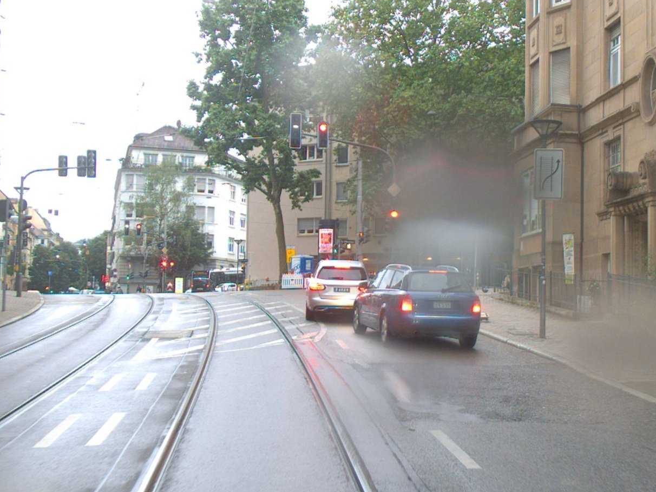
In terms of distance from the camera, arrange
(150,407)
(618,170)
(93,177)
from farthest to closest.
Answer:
(93,177) > (618,170) > (150,407)

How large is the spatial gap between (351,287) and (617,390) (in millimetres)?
10773

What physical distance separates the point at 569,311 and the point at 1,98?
3692 centimetres

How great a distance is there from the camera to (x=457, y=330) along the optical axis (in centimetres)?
1520

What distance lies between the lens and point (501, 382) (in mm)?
11307

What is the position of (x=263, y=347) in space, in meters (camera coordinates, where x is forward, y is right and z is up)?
(15.18, -1.10, -1.67)

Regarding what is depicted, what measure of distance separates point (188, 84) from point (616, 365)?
2227 inches

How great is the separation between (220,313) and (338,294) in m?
4.07

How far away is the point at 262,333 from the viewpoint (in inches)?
706

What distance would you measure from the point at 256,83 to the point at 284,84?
12.9ft

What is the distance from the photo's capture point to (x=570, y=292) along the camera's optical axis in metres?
27.1

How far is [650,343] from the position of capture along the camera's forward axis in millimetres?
16417

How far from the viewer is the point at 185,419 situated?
27.9 feet

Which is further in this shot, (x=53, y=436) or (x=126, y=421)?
(x=126, y=421)

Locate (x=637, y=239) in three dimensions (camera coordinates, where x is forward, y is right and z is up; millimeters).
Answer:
(23446, 8427, 166)

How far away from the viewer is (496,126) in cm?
5068

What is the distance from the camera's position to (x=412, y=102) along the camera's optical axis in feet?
174

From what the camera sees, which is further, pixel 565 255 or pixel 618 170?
pixel 565 255

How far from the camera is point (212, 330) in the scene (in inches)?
722

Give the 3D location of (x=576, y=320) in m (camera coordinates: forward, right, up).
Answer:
(22.72, 6.56, -1.87)

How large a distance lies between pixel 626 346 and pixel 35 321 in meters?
13.8

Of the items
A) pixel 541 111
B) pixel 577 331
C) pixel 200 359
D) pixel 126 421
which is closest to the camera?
pixel 126 421

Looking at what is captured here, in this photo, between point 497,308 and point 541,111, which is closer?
point 497,308
